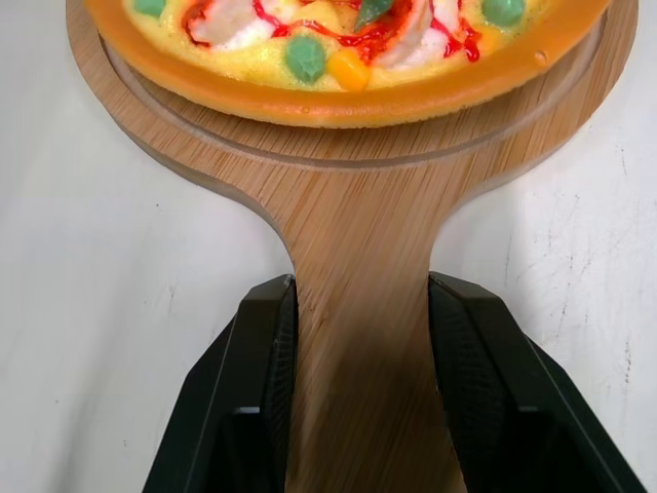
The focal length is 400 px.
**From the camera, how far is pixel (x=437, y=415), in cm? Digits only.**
8.1

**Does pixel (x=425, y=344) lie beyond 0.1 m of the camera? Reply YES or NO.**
NO

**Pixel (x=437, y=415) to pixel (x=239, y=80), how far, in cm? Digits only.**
8.6

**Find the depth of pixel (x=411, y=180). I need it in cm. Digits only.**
9.9

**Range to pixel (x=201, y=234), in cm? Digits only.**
11.5

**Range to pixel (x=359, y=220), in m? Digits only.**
0.096

